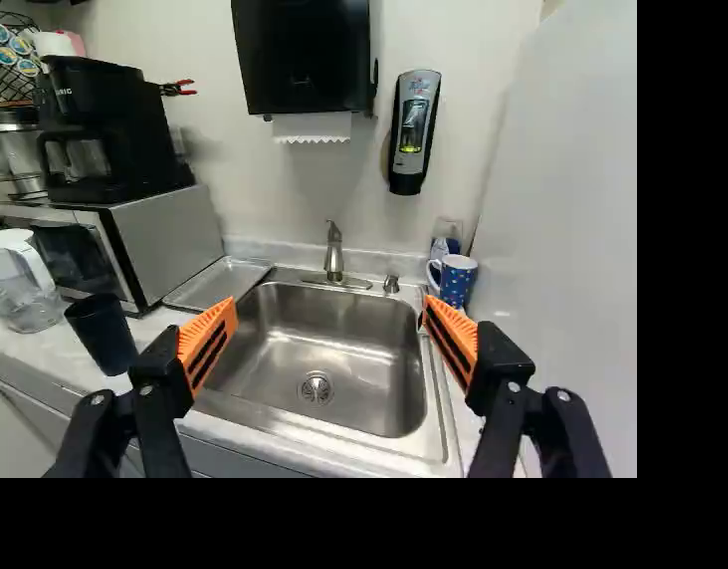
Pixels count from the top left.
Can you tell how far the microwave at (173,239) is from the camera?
around 29.3 inches

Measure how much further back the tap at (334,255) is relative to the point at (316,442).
around 16.2 inches

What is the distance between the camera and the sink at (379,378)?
around 28.2 inches

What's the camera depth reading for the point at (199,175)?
around 36.5 inches

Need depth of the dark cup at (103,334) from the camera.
around 18.5 inches

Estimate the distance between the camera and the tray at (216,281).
around 34.0 inches

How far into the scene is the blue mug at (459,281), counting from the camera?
around 25.4 inches

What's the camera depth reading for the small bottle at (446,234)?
around 29.0 inches

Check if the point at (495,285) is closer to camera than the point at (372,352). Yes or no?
yes

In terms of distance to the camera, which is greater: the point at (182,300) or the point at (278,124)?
the point at (182,300)

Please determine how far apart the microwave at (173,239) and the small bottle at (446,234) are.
around 33.5 inches

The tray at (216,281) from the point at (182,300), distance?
around 5.2 inches

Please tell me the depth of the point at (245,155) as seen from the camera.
around 33.4 inches

